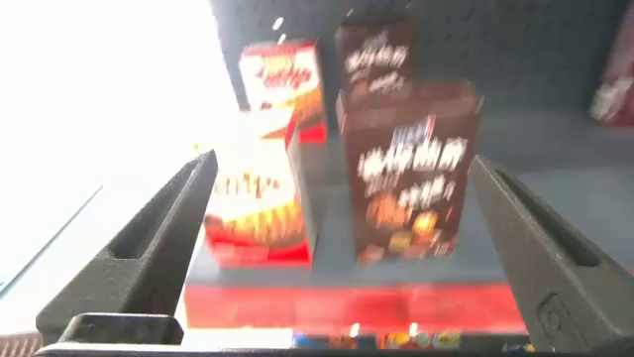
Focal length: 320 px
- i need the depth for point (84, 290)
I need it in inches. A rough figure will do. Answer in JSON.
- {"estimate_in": 3}
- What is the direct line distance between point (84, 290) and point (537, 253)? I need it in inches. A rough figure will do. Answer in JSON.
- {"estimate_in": 4}
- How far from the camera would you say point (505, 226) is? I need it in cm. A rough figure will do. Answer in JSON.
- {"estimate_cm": 10}
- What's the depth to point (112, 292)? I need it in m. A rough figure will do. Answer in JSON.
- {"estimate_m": 0.07}
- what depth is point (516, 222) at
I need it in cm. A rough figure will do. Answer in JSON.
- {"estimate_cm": 9}
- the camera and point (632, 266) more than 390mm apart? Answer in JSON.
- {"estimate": false}
